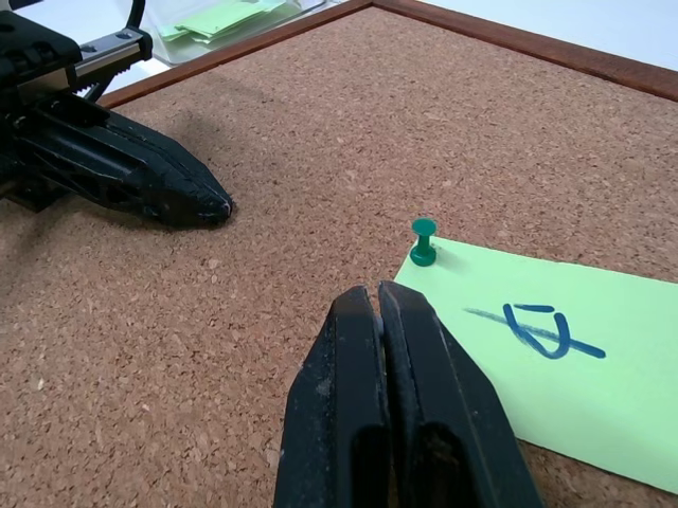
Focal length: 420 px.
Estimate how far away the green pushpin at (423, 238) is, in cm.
12.2
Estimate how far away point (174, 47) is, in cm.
30.6
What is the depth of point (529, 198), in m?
0.14
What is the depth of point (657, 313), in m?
0.10
